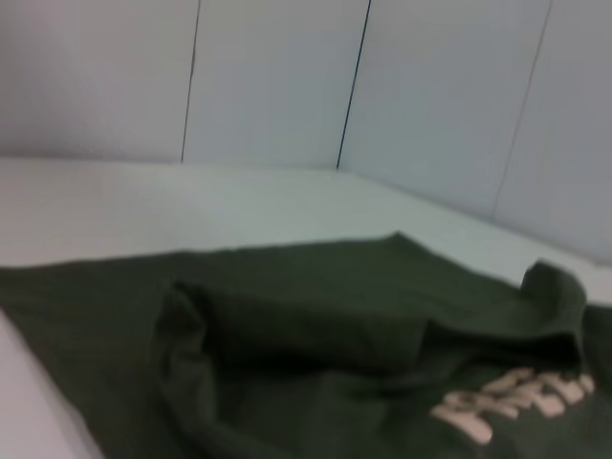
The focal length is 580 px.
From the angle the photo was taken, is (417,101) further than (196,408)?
Yes

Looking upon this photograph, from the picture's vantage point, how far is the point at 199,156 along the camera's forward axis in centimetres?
105.9

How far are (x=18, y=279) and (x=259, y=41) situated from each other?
2.398ft

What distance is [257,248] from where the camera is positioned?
2.133 ft

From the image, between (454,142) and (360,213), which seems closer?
(360,213)

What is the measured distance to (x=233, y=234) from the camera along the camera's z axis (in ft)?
2.25

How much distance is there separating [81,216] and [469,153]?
0.70 meters

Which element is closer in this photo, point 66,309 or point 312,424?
point 312,424

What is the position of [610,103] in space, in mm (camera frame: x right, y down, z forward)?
(463, -194, 877)

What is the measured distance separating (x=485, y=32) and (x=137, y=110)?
2.016 ft

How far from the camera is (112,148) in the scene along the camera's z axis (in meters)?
0.95

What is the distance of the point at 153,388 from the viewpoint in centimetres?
35.1

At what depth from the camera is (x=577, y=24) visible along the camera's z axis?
0.91 meters

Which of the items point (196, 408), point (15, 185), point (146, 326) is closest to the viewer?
point (196, 408)

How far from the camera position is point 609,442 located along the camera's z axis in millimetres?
377

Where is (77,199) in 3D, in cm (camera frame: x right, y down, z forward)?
(-27.0, -4.2, 71.6)

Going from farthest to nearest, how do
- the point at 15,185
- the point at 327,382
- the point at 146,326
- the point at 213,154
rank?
the point at 213,154 > the point at 15,185 > the point at 146,326 > the point at 327,382

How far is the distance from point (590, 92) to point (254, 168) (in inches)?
22.83

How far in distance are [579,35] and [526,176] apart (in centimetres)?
22.9

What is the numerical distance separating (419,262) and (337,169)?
61.9 cm

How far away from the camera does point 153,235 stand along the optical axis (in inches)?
25.02

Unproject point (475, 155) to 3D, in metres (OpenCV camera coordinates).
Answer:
(0.317, -0.141, 1.054)

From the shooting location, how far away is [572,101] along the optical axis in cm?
92.1
